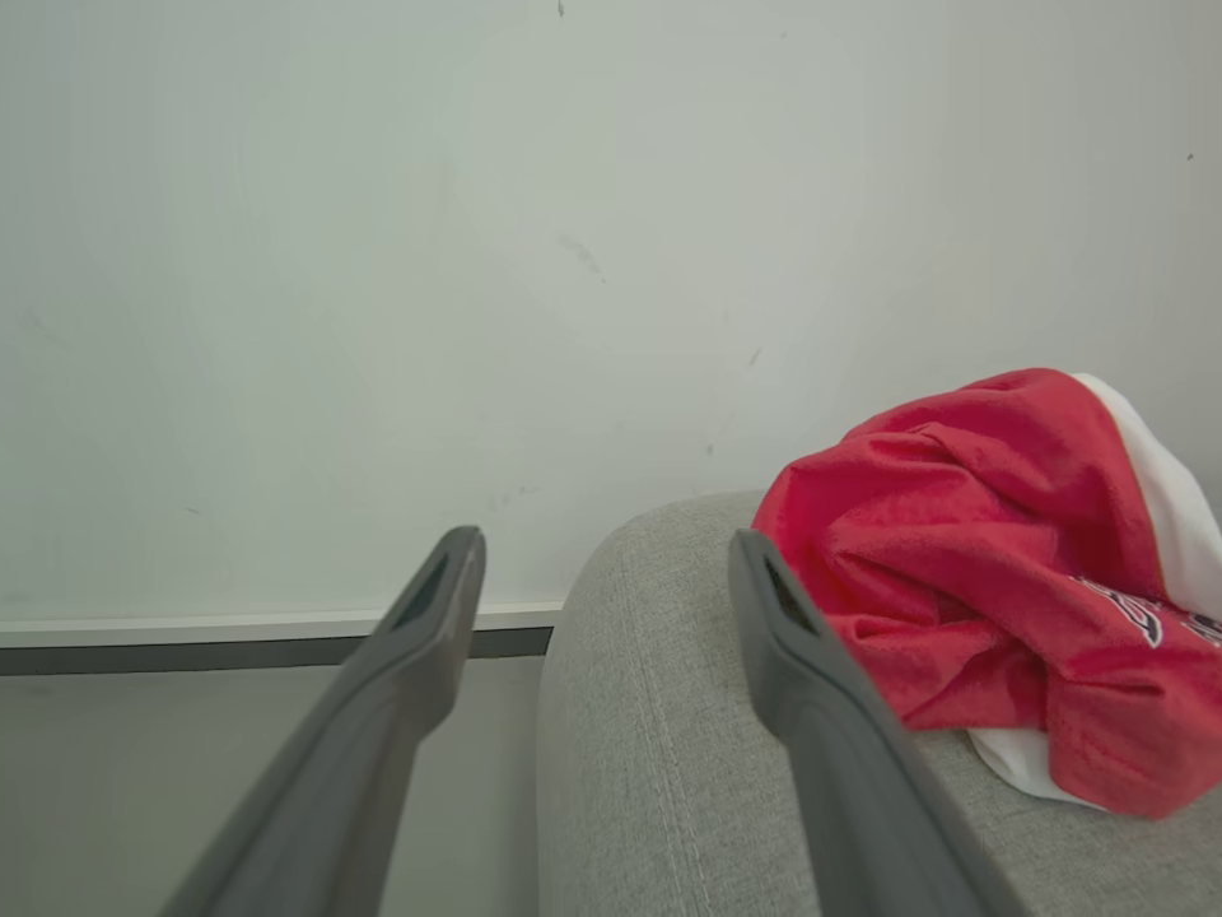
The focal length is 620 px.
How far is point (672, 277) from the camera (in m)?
0.512
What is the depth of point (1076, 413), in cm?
17.7
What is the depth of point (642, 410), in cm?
56.9
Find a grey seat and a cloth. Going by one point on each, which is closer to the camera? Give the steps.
Grey seat: pixel (670, 832), depth ≈ 20.1 cm
Cloth: pixel (1049, 613), depth ≈ 16.7 cm
Comparison: 16.7 < 20.1
Closer: cloth
